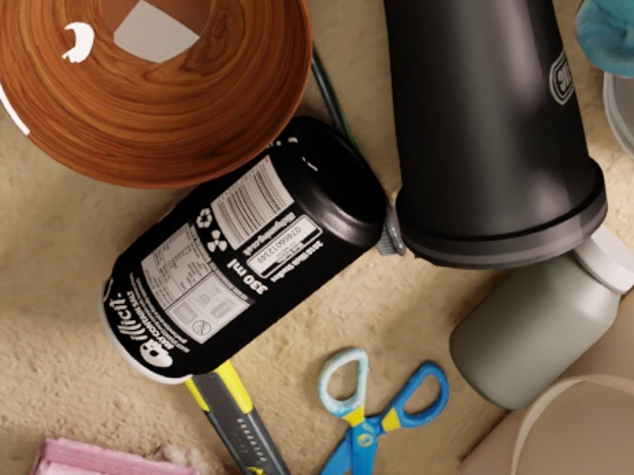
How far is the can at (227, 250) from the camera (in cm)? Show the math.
Opposite edges: (118, 350), (365, 160)
True span ≈ 16.1 cm
Span in pixels = sqrt((365 - 118)^2 + (350 - 160)^2) = 312 px
Focal length ≈ 1260 px
Distance from the camera = focal length * true span / span in pixels = 1260 * 16.1 / 312 = 65.0 cm
